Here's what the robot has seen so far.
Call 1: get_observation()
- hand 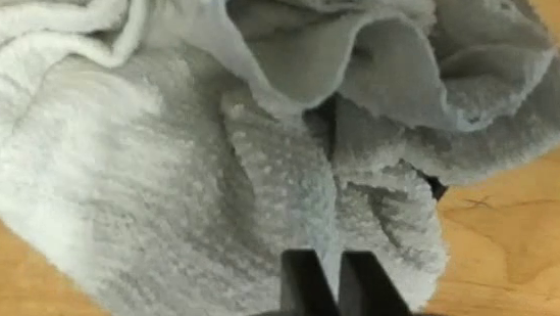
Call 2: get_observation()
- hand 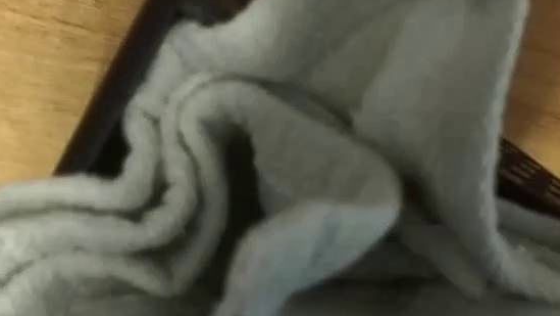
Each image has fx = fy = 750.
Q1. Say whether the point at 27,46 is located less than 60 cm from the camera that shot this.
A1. Yes

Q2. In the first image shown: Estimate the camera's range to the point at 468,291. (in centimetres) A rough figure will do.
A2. The camera is 41 cm from the point at 468,291.

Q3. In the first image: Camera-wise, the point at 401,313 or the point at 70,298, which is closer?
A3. The point at 401,313 is in front.

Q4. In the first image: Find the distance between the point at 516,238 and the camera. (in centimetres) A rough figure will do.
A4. That's 40 cm.

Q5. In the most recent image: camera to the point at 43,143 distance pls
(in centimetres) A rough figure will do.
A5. Maybe 26 cm.

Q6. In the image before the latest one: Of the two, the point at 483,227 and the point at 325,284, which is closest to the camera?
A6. The point at 325,284 sits closer.

